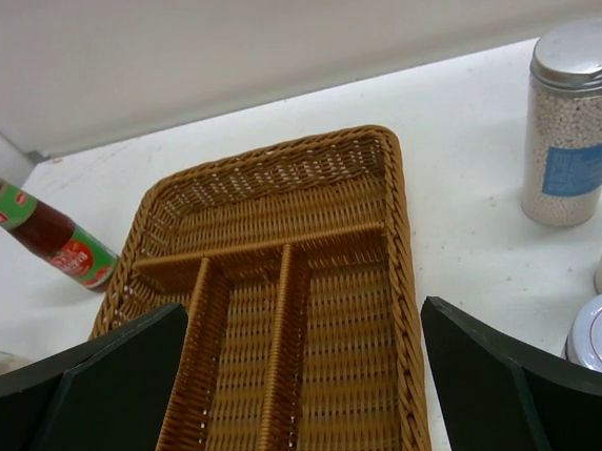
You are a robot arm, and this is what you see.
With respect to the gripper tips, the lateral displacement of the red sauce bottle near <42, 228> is 27 cm to the left.
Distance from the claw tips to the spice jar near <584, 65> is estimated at 23 cm.
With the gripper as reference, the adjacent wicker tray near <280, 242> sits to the left.
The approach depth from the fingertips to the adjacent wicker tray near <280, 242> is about 16 cm.
